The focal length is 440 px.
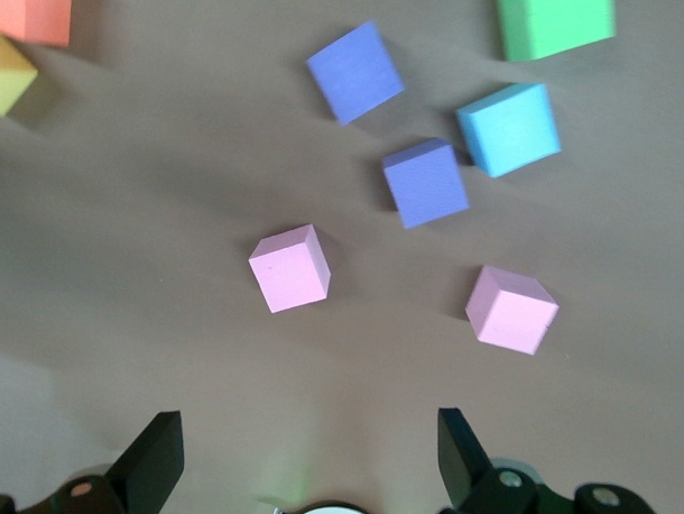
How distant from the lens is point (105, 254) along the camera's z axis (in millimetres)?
487

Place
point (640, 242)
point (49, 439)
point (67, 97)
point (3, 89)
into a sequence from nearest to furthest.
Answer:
point (3, 89), point (67, 97), point (640, 242), point (49, 439)

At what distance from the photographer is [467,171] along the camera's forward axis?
1.432 feet

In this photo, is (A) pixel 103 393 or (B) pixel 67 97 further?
(A) pixel 103 393

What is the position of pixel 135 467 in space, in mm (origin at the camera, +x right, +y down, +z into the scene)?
(-55, 56, 113)

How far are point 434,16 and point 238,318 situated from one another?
1.230ft

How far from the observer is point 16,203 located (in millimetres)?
467

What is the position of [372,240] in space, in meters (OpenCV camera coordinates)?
(0.033, -0.018, 0.468)

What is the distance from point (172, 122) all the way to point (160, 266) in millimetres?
161

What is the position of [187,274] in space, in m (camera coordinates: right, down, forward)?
(-0.176, 0.020, 0.493)

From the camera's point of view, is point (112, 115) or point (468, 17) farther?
point (112, 115)

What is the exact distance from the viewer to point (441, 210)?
1.290 ft

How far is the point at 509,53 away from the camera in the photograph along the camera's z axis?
38.9cm

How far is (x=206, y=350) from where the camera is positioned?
53.1cm

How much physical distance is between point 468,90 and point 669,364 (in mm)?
400

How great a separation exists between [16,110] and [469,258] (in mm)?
489

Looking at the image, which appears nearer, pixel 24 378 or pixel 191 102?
pixel 191 102

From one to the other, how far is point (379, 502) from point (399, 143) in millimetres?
498

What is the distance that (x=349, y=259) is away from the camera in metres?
0.48

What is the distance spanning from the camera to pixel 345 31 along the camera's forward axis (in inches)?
15.53

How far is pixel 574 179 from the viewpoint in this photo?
1.420ft

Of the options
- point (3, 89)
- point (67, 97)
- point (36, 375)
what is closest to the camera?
point (3, 89)
